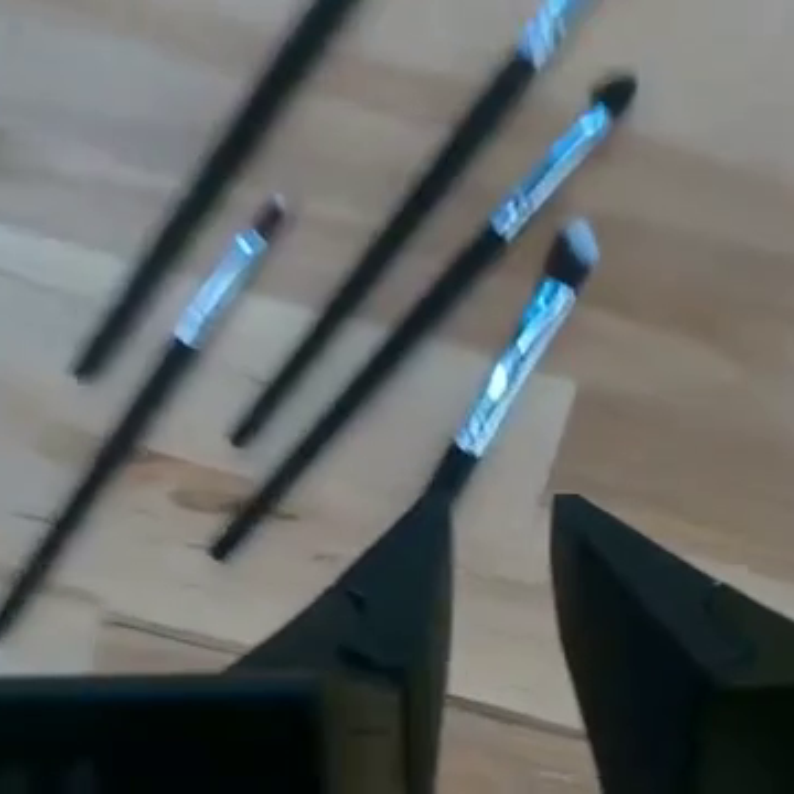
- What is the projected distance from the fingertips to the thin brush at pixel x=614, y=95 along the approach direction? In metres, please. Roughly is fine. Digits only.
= 0.05
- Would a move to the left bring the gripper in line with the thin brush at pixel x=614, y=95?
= No.
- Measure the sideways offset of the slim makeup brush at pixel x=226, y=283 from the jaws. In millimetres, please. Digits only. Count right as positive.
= -59
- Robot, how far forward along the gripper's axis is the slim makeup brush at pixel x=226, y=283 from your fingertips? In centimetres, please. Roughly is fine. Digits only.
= 6
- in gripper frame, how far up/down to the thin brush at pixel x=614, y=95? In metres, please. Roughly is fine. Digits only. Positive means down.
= -0.06
